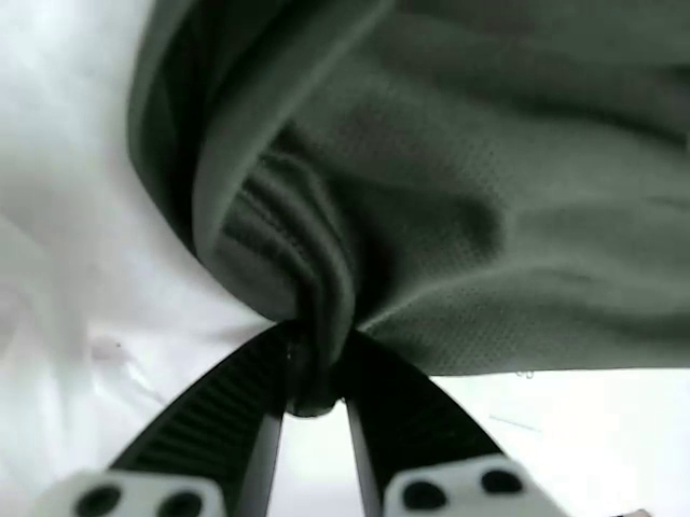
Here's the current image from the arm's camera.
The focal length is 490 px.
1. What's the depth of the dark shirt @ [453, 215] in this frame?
11.4 cm
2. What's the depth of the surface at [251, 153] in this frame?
10.0 cm
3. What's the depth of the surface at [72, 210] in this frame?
10.5 cm
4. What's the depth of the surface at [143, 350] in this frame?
12.7 cm
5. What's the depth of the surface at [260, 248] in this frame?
11.4 cm
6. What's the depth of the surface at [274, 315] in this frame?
12.3 cm
